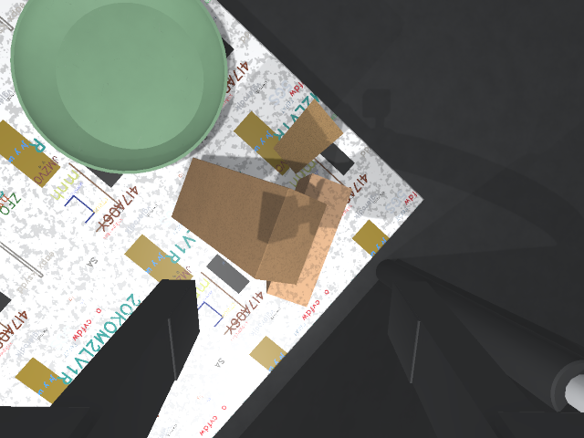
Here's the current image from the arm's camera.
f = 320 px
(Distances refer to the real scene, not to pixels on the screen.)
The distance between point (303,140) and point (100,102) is 0.245 m.
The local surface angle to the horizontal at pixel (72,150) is 47 deg.
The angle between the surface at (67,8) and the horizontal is 36 deg.
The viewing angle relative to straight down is 7 deg.
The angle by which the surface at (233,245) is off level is 52 deg.
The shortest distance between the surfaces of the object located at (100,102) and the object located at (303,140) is 0.075 m.
